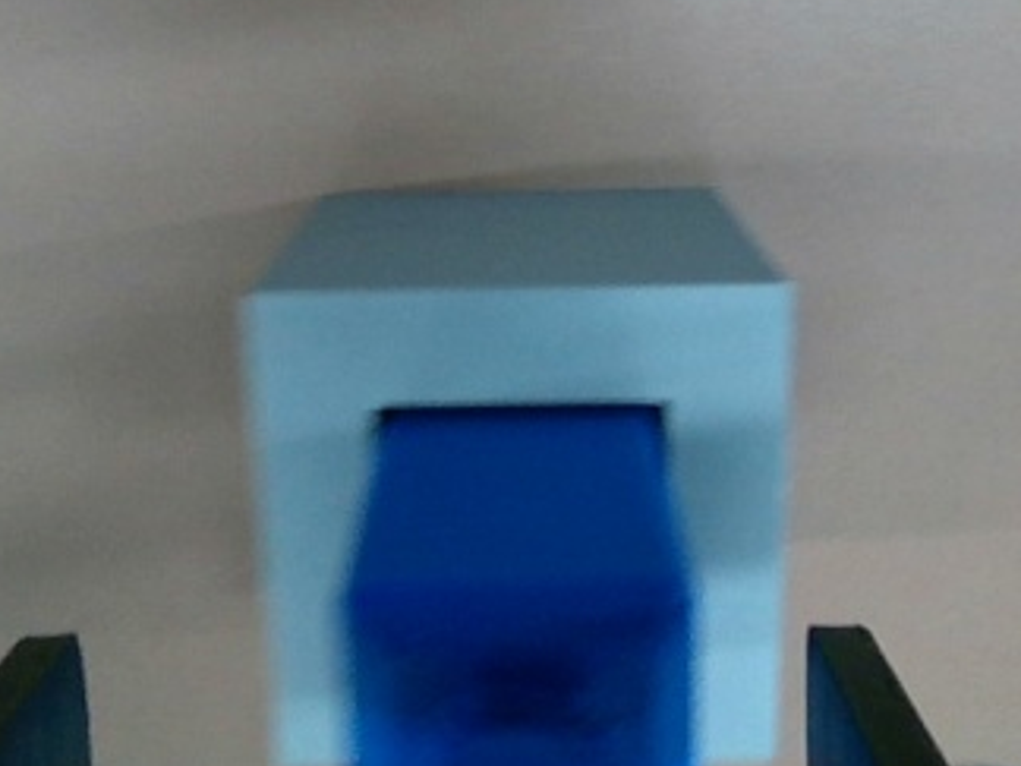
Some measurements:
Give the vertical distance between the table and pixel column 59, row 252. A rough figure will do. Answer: 0 centimeters
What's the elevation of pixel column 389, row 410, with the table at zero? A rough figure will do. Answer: 8 centimeters
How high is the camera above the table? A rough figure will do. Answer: 28 centimeters
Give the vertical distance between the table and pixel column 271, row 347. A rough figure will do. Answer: 8 centimeters
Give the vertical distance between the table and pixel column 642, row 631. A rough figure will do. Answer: 14 centimeters
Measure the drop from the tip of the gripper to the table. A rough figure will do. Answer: 13 centimeters
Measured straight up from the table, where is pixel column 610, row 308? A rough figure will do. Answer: 8 centimeters
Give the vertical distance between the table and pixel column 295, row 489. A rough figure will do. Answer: 8 centimeters
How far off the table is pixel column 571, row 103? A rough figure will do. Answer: 0 centimeters
